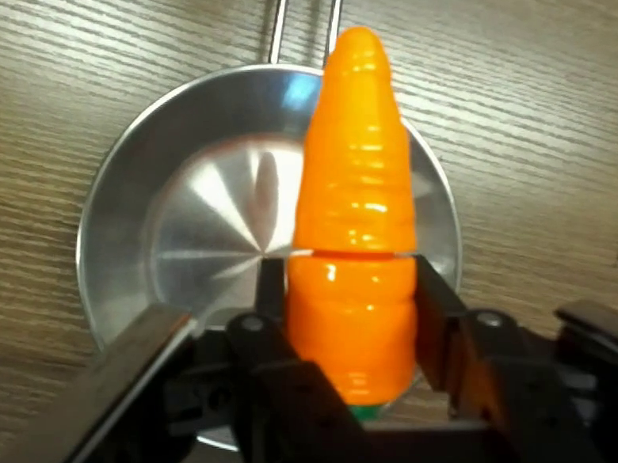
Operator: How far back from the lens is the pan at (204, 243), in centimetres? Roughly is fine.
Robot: 23
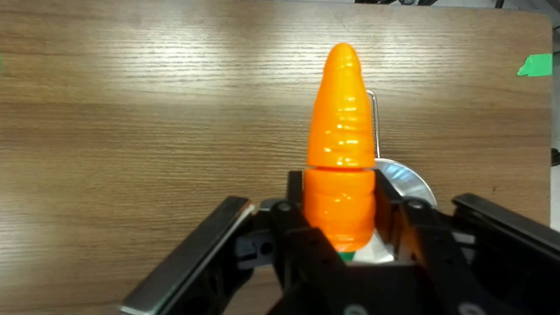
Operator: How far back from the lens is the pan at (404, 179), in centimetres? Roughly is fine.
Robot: 33
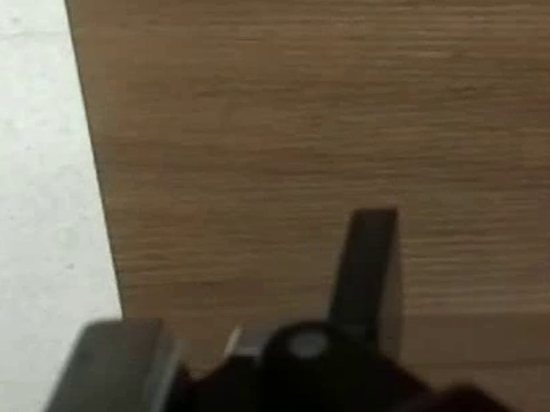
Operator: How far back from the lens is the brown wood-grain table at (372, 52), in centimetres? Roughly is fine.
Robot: 35
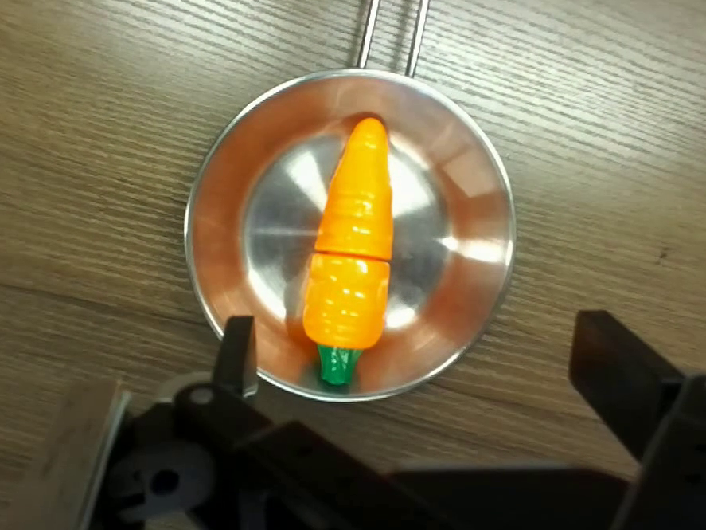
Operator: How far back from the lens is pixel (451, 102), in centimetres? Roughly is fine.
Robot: 25
